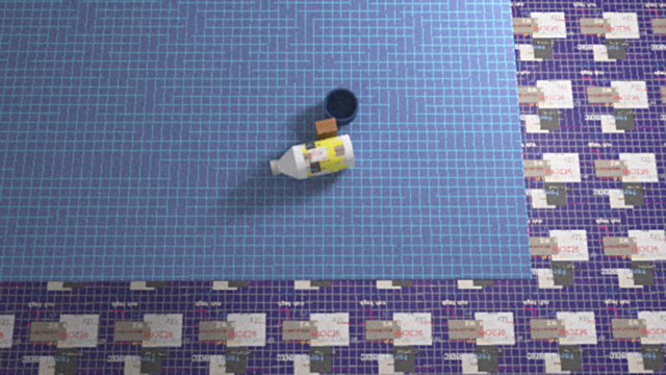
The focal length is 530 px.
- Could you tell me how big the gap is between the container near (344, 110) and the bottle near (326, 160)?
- 3 cm.
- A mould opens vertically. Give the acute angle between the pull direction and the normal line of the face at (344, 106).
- 0 deg.
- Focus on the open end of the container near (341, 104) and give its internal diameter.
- 7 cm.
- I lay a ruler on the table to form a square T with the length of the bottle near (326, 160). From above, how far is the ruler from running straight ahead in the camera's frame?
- 13 deg.
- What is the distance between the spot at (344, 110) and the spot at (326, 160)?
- 15 cm.
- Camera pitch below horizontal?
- 78 deg.
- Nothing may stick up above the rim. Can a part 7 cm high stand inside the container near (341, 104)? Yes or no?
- No.
